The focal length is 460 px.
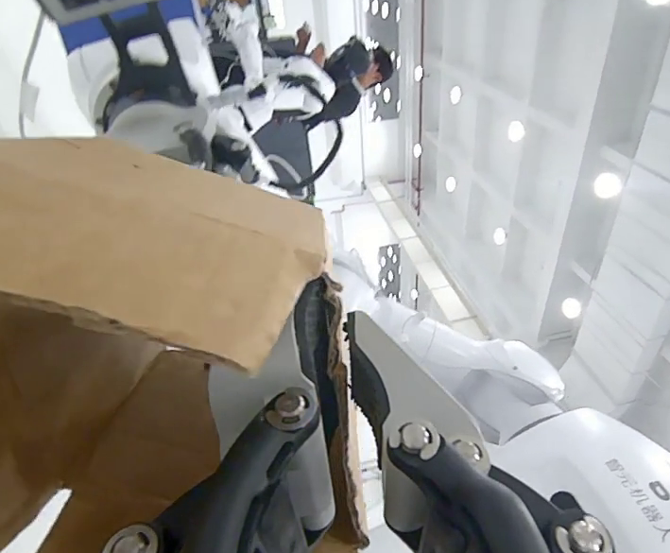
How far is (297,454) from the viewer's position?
0.09 meters

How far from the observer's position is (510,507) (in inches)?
2.68

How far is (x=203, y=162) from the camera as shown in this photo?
23.9 cm

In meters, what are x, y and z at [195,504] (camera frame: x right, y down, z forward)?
(-0.024, 0.038, 0.074)

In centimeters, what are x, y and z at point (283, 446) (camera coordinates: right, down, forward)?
(-1.0, 3.2, 8.3)

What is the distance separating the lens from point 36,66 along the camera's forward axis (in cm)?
47.0

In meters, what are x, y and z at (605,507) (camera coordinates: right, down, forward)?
(0.228, 0.193, 0.345)

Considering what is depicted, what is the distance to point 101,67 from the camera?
12.51 inches

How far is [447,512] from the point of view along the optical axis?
0.07 m

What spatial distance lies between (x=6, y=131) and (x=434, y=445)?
459 millimetres

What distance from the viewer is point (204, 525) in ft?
0.22

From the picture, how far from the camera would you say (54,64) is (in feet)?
1.68

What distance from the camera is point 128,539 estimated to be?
69mm
